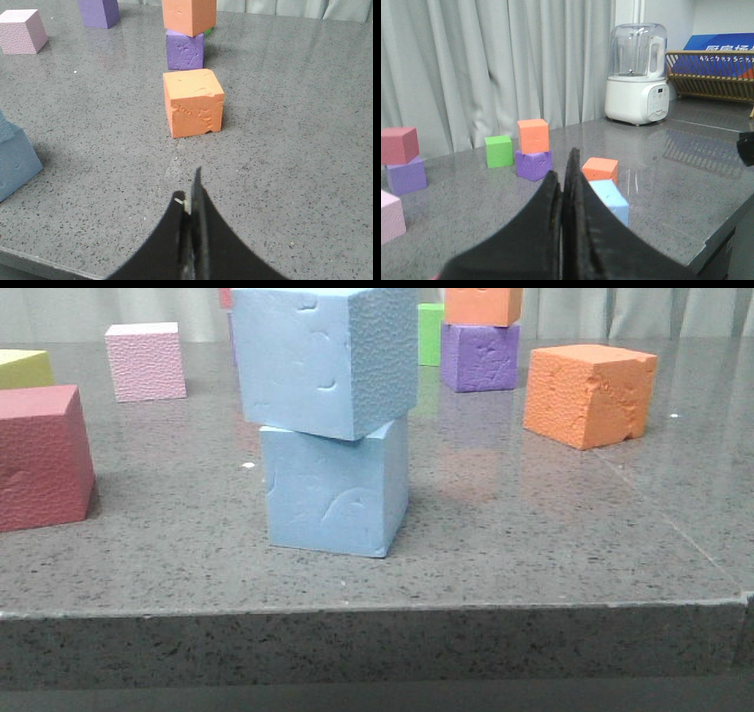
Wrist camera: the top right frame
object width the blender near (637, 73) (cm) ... 22.5
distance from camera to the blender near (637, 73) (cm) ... 107.1
